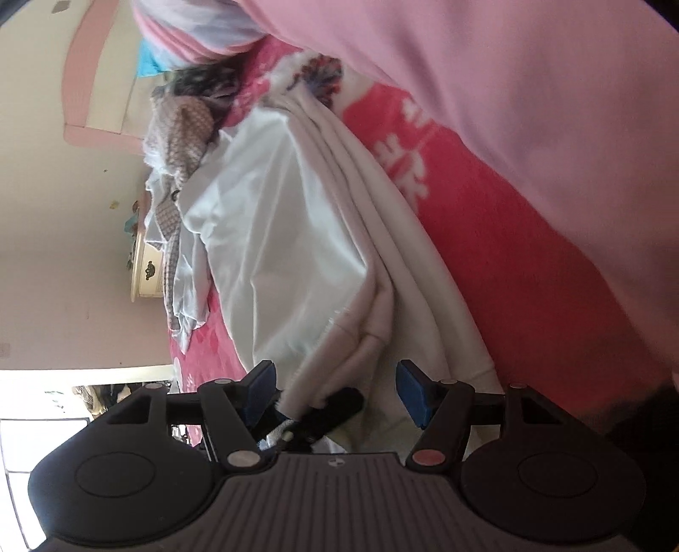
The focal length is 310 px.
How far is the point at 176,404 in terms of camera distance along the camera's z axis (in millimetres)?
77

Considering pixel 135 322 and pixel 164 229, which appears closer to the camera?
pixel 164 229

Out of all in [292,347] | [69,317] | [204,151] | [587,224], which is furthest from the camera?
[69,317]

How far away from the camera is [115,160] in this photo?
3.902ft

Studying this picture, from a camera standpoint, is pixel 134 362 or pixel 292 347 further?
pixel 134 362

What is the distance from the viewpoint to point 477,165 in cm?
16.1

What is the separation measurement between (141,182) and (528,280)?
69.18 inches

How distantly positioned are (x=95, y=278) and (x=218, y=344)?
1.621 metres

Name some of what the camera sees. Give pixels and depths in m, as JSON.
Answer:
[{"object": "white garment", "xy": [296, 237], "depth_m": 0.289}, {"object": "cream cabinet", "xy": [146, 271], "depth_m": 1.390}]

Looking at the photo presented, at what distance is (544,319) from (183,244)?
0.605 metres

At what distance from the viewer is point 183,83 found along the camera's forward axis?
492 mm

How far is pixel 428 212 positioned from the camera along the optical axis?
0.621ft

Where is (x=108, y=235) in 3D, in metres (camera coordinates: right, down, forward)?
(-1.385, -0.341, 1.532)

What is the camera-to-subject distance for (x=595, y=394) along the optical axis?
11.3 centimetres

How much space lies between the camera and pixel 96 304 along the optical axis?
1.474 m

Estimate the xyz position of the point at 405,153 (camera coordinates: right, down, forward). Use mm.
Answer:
(47, -96, 202)

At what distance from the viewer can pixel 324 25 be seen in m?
0.082

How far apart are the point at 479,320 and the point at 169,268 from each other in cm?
65.3
